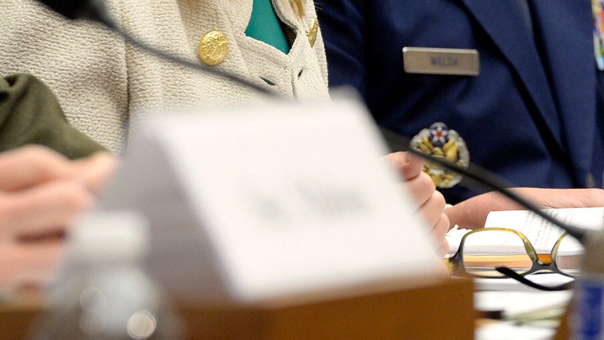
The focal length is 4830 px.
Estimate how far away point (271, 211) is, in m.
2.609
